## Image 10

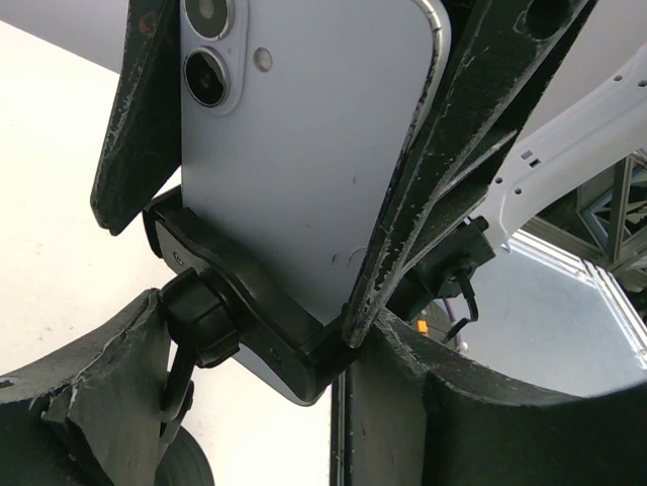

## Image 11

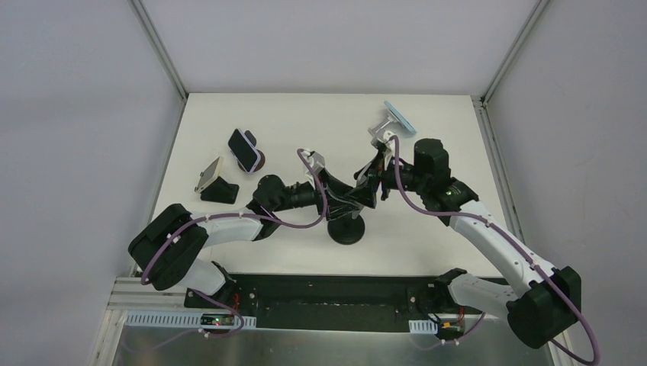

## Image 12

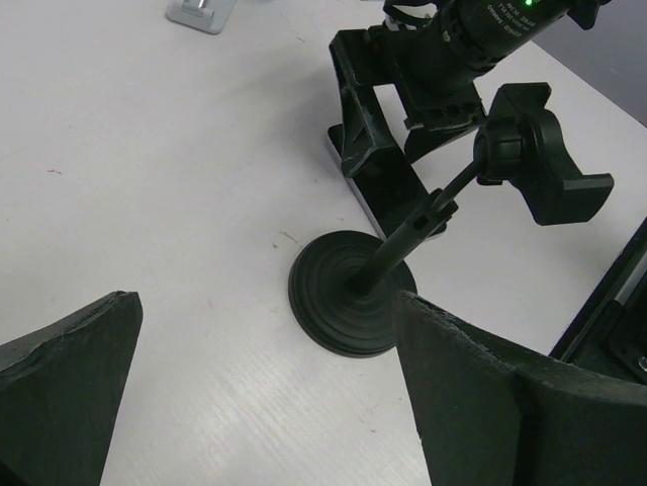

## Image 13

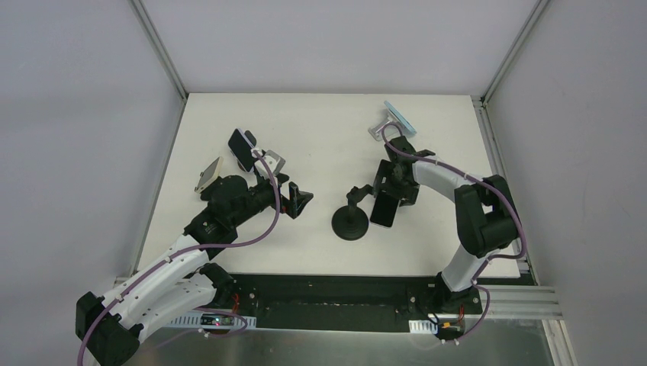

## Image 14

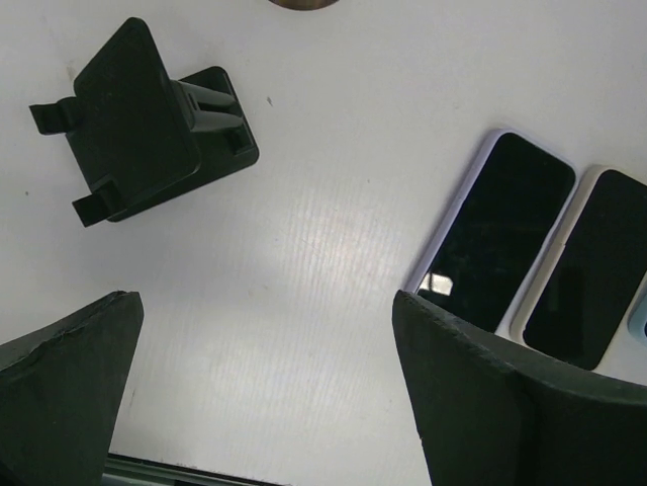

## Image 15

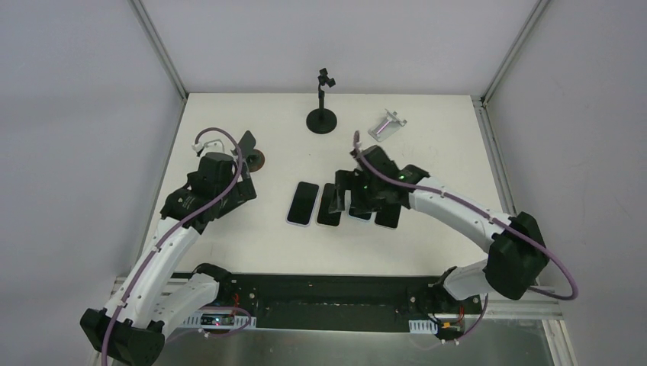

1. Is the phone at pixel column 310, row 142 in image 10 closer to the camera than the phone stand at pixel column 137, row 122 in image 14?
Yes
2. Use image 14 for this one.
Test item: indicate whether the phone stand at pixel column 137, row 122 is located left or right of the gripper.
Left
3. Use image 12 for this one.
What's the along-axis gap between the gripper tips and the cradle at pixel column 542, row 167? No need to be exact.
Approx. 2 in
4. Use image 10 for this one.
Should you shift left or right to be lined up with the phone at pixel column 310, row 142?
Right
